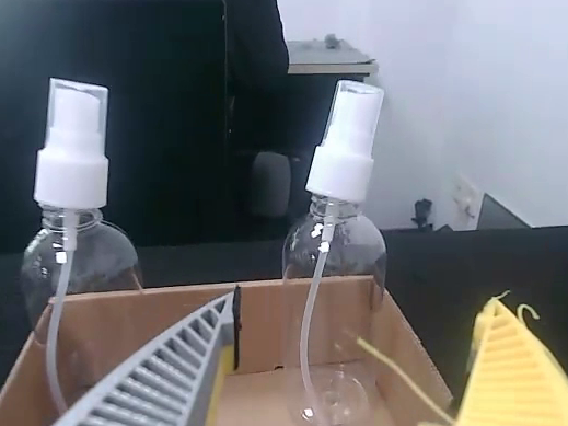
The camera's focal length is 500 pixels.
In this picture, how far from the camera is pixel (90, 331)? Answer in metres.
0.197m
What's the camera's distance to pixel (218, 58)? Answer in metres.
0.512m
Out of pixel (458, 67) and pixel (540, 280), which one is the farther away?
pixel (458, 67)
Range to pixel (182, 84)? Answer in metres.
0.515m
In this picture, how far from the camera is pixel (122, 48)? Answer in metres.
0.487m
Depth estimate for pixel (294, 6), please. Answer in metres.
1.561m
